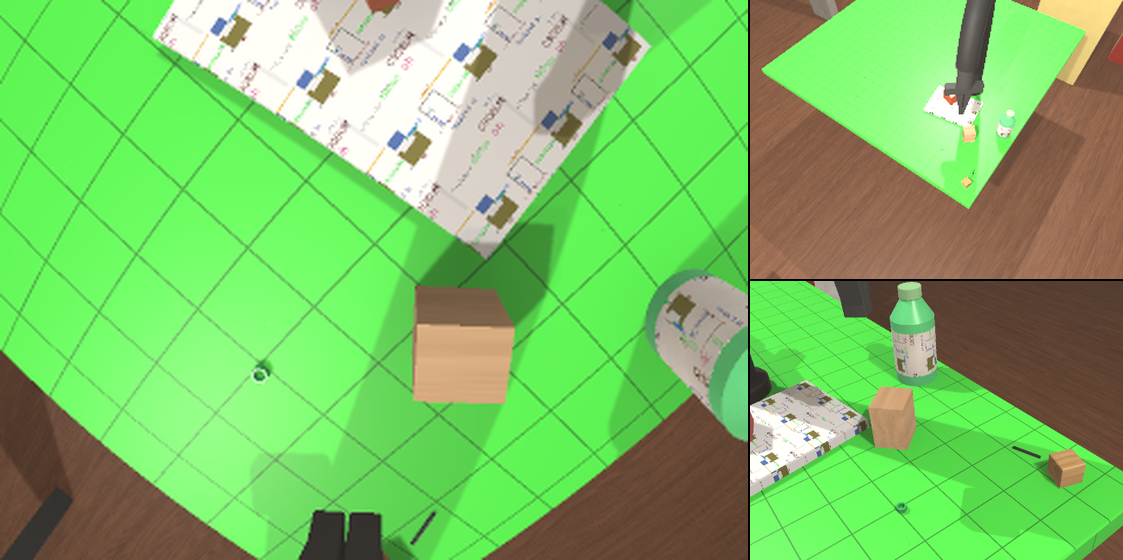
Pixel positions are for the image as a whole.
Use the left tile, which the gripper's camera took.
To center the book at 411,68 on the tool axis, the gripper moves 0.019 meters right and 0.134 meters up.
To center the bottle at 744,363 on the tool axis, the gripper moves 0.161 meters right and 0.016 meters up.
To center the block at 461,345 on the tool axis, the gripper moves 0.041 meters right and 0.011 meters up.
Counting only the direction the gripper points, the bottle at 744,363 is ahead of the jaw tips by 0.074 meters.
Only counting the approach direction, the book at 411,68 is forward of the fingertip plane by 0.150 meters.
